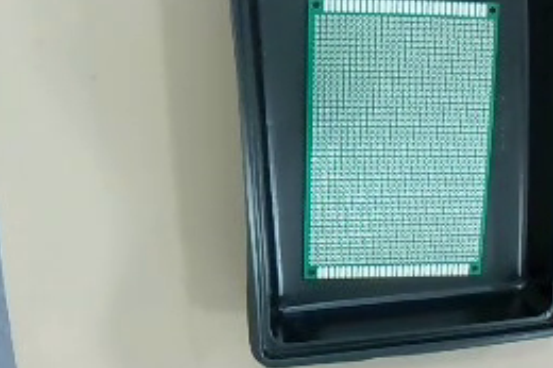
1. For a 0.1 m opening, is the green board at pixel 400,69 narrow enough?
Yes
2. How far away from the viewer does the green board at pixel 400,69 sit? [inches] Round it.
12
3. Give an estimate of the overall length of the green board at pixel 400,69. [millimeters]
118
